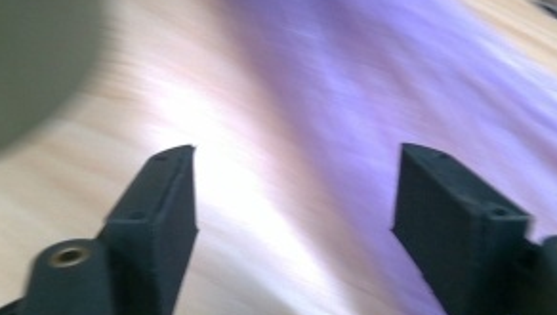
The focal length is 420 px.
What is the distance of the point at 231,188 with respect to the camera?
15.6 centimetres

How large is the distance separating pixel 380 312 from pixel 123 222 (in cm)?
10.5

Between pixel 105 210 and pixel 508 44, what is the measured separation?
9.13 inches

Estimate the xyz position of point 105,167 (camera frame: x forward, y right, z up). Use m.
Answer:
(0.150, -0.064, -0.003)

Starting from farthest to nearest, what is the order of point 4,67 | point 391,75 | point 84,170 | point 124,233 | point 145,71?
point 391,75 > point 145,71 > point 84,170 > point 4,67 > point 124,233

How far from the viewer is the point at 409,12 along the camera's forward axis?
0.241 metres

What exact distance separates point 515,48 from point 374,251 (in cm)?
16.4

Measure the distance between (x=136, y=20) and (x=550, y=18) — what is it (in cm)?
25.2

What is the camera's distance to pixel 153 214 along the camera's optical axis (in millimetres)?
68

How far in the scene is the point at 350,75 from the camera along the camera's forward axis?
20.2 cm

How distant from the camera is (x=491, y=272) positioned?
7.2 cm

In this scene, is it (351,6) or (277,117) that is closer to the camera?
(277,117)

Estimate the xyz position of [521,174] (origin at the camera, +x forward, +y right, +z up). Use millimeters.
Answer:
(188, 107, -7)

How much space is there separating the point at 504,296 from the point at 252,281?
8.2 centimetres

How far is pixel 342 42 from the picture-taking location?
0.704 ft

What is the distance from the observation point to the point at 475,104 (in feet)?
0.683

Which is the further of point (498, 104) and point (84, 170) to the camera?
point (498, 104)

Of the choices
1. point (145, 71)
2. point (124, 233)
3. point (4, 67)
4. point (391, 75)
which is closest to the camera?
point (124, 233)

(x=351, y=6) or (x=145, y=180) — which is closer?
(x=145, y=180)

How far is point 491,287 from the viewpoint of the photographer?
0.073 m

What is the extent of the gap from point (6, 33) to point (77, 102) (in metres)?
0.048

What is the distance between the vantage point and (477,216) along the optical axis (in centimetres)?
7.1

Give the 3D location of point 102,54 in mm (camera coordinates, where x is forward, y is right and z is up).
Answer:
(174, -76, 45)
